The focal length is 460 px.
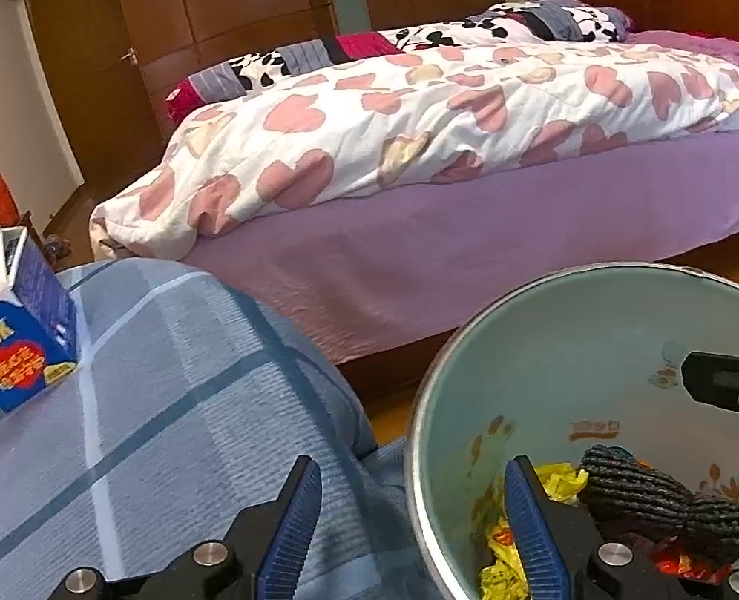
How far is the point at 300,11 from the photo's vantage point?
8.729 ft

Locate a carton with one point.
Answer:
(11, 327)

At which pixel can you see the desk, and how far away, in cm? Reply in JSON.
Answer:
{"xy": [173, 401], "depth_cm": 18.9}

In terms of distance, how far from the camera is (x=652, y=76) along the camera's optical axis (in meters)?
0.726

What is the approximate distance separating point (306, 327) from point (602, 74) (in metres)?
0.732

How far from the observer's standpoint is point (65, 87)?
2.840m

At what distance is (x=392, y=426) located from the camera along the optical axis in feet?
2.806

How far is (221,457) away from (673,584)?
150 mm

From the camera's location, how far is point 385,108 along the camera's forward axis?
67.8cm

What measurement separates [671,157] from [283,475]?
0.990 m

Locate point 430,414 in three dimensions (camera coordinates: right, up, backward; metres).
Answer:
(0.024, -0.045, -0.173)

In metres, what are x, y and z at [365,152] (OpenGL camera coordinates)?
(-0.009, 0.221, -0.661)

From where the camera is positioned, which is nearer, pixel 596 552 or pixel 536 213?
pixel 596 552

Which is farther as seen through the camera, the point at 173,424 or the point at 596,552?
the point at 173,424

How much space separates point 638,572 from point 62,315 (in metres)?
0.328

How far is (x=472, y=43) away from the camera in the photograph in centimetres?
140.0

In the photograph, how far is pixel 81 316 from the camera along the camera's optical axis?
28.1 cm

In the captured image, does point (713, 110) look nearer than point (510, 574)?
No

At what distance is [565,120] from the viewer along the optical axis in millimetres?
687
